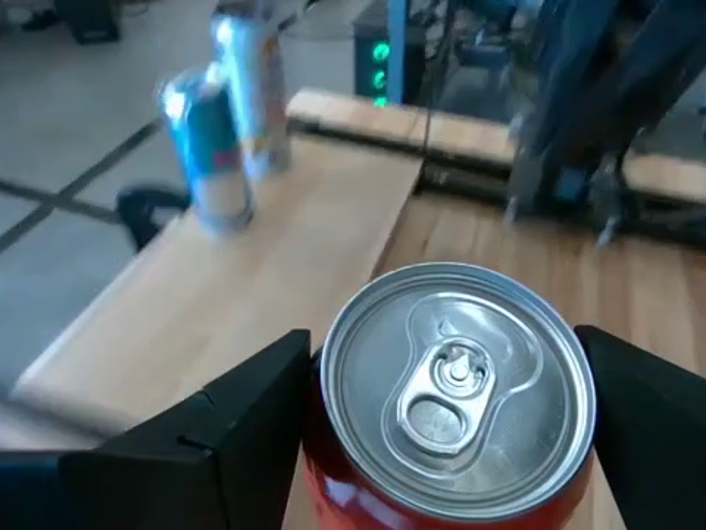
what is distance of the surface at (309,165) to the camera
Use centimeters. roughly 52.5 centimeters
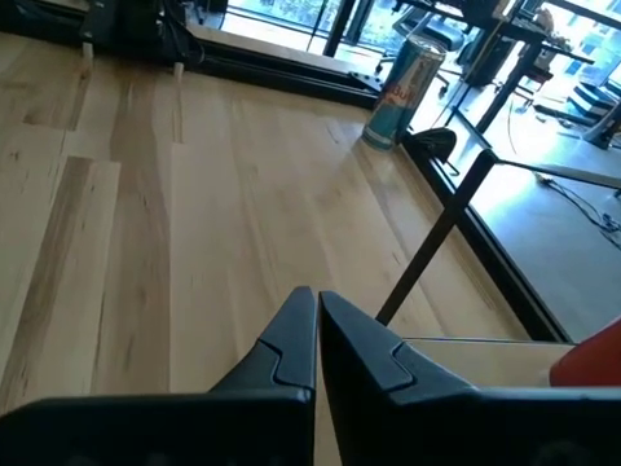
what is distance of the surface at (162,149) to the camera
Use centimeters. roughly 40.7 centimeters
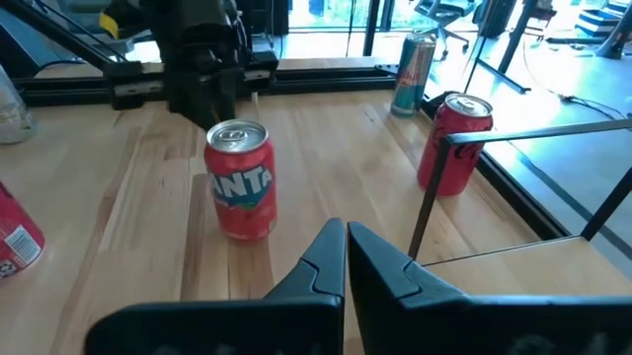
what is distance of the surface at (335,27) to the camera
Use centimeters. roughly 343.4 centimeters
